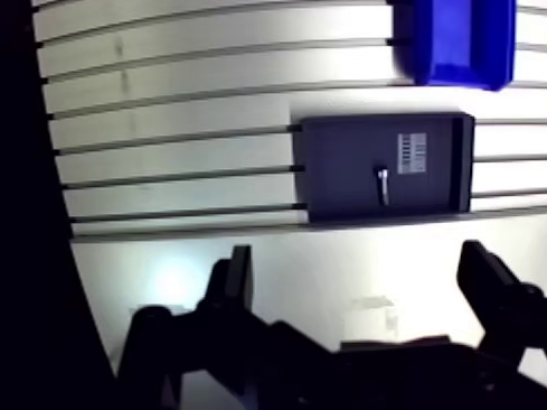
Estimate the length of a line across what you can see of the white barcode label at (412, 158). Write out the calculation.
Physical size ≈ 4.9 cm
Endpoints: (412, 133), (412, 173)
Size in the image = 173 - 133 = 40 px
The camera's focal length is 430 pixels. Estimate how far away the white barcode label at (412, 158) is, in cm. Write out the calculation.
Distance = focal length * physical size / size in the image = 430 * 4.9 / 40 = 52.7 cm
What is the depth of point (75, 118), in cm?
51.1
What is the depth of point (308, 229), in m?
0.55
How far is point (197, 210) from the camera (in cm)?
55.3
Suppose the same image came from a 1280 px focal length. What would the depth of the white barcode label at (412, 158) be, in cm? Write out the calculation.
Distance = focal length * physical size / size in the image = 1280 * 4.9 / 40 = 156.8 cm
